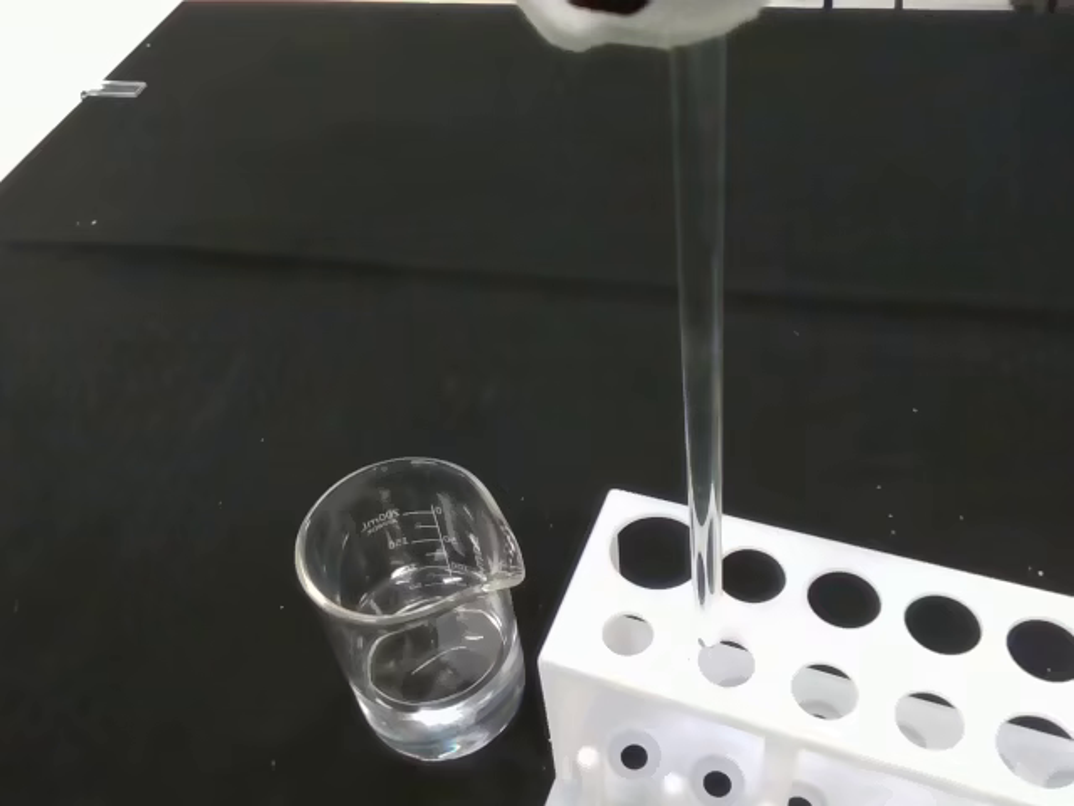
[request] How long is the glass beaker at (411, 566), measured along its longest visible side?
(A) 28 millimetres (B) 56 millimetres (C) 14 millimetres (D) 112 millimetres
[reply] D
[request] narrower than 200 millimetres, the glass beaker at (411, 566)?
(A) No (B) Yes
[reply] B
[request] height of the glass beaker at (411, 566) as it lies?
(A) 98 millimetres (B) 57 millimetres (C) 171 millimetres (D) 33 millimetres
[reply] A
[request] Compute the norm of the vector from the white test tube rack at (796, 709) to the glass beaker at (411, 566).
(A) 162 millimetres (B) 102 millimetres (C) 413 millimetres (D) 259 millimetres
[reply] A
